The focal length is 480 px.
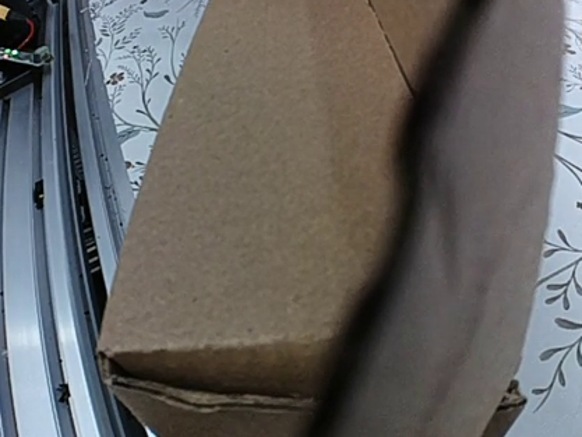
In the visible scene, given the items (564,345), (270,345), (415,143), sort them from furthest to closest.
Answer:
1. (564,345)
2. (415,143)
3. (270,345)

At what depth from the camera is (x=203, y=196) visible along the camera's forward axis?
0.071 meters

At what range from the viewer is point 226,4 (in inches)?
5.15

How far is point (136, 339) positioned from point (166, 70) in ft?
0.911

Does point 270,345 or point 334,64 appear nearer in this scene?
point 270,345

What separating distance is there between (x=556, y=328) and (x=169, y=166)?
5.83 inches

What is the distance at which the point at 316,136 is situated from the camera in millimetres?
77

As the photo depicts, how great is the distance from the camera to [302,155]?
2.92 inches

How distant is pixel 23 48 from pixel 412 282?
41.5cm

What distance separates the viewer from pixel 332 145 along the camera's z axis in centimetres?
7.4

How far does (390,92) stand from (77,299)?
0.175m

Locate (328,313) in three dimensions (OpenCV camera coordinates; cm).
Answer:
(0.4, 1.1, 5.3)

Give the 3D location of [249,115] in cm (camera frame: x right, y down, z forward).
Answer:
(-0.8, -1.9, 8.4)

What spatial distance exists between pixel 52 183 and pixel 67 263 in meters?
0.064

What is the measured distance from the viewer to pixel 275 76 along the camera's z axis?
0.093m

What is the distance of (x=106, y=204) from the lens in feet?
0.773

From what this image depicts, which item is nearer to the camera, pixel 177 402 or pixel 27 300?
pixel 177 402

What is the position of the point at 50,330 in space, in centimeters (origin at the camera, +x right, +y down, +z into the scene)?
(-10.7, 5.1, 19.1)

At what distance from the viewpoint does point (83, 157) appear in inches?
10.41

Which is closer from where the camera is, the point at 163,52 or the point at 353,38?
the point at 353,38

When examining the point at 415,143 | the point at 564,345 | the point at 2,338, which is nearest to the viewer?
the point at 415,143

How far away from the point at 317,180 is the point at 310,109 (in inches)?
0.76

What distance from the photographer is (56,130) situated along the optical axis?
0.933 ft
